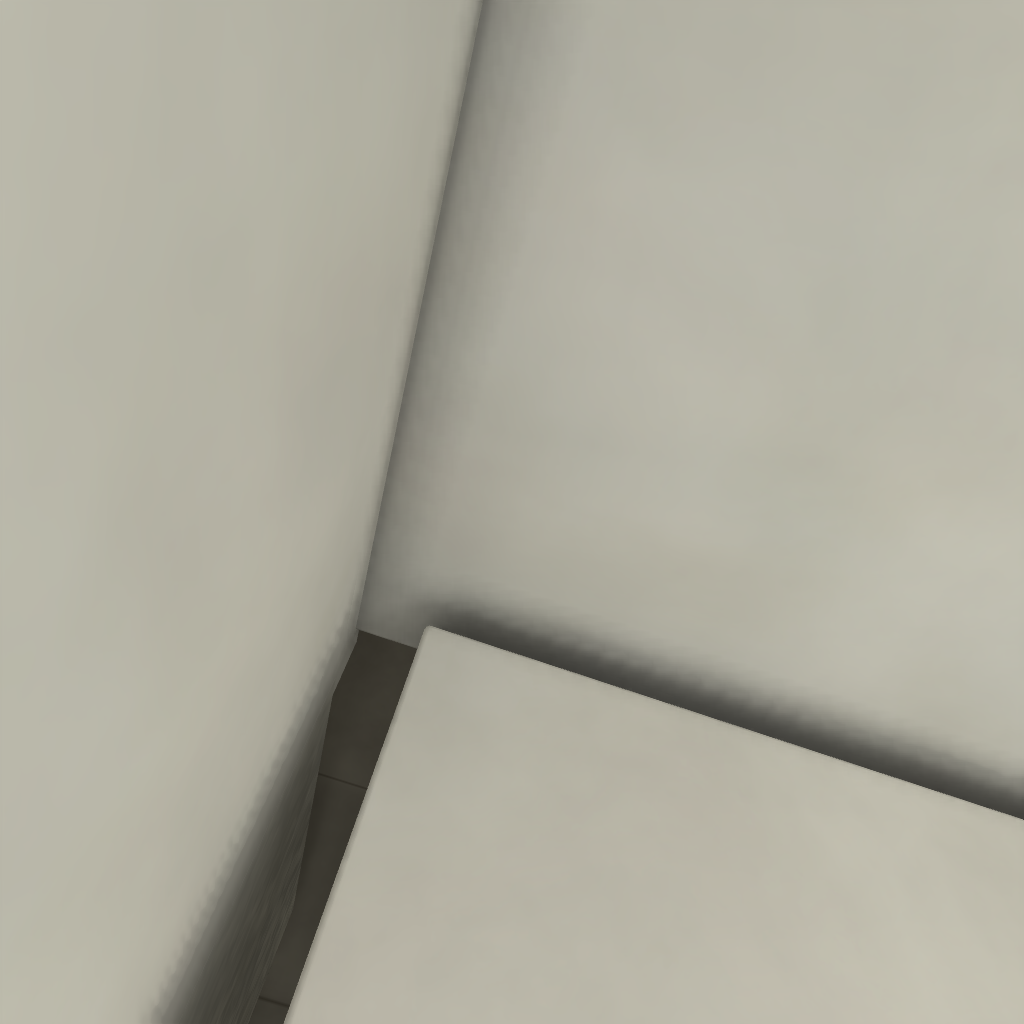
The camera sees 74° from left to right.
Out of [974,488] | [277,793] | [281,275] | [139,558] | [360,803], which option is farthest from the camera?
[360,803]

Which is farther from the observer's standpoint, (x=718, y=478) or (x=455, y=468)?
(x=455, y=468)

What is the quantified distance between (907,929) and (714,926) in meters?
0.134

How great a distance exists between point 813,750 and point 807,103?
0.471 metres

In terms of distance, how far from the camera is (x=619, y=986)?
355 mm

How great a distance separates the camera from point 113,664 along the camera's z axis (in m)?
0.147

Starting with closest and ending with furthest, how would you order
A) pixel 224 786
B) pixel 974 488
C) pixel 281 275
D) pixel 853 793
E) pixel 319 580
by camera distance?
pixel 281 275, pixel 224 786, pixel 319 580, pixel 974 488, pixel 853 793

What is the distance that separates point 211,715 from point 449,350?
22.7 cm

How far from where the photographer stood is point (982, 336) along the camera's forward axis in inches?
12.77

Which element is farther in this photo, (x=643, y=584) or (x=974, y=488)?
(x=643, y=584)

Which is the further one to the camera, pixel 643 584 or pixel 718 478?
pixel 643 584

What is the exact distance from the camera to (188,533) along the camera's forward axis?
0.164 m

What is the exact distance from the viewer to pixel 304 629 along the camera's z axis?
0.345 metres

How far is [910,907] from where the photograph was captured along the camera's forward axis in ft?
1.421

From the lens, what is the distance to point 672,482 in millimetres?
410

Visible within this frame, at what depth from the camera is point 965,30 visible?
10.05 inches

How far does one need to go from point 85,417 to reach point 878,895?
51.3 cm

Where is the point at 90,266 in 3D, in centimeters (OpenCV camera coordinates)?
(-6.1, -3.5, 9.8)

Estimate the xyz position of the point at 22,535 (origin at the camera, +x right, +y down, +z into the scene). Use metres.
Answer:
(-0.074, 0.004, 0.103)

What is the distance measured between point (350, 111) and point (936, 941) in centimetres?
53.9

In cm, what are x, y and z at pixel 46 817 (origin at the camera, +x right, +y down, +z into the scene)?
(-9.6, 6.3, 14.1)

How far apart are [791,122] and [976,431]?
0.619ft

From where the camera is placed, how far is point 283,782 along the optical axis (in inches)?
17.65
